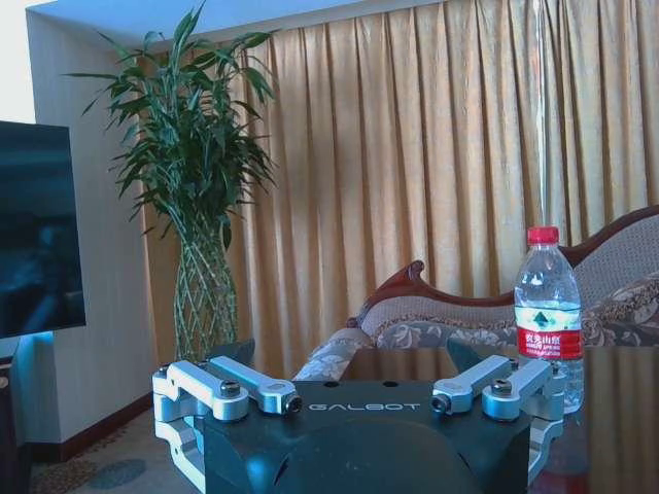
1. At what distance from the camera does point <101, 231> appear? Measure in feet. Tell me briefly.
Approximately 7.7 feet.
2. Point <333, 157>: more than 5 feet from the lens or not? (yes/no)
yes
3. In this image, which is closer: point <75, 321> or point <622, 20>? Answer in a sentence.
Point <75, 321> is the nearer one.
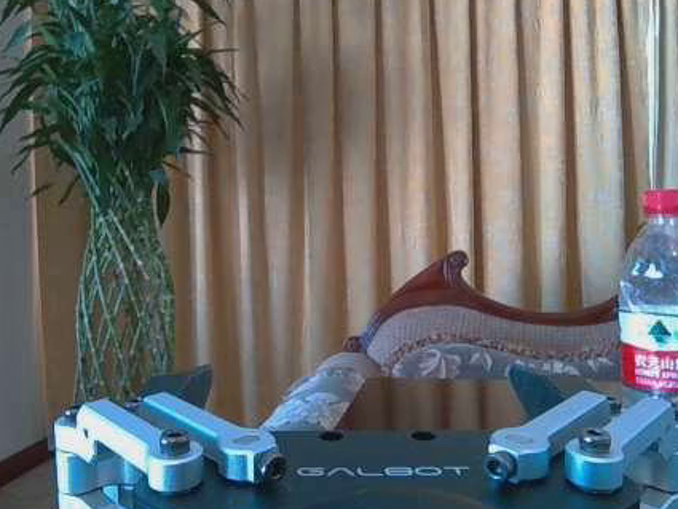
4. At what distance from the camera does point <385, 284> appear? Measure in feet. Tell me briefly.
Approximately 8.1 feet.
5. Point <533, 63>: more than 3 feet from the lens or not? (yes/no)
yes
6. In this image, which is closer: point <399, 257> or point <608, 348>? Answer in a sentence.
Point <608, 348> is the nearer one.
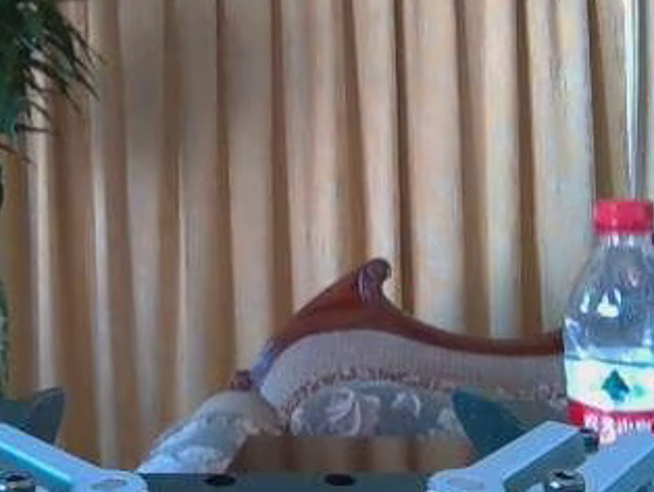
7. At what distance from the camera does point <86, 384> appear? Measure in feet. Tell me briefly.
Approximately 8.1 feet.
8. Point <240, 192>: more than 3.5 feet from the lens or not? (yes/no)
yes
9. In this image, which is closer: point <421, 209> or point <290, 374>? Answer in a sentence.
Point <290, 374> is the nearer one.
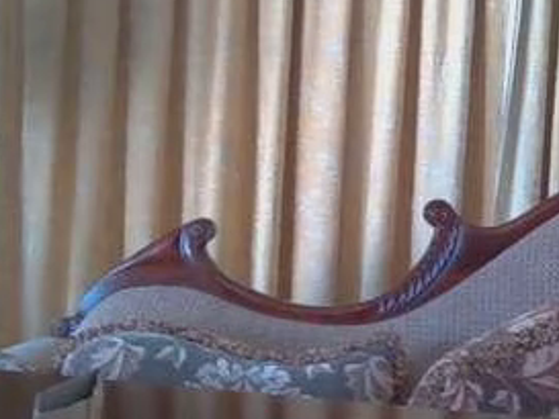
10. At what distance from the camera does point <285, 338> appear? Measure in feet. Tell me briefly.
Approximately 5.8 feet.
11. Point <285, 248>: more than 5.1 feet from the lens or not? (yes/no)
yes
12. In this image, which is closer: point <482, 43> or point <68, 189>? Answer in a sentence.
Point <482, 43> is the nearer one.
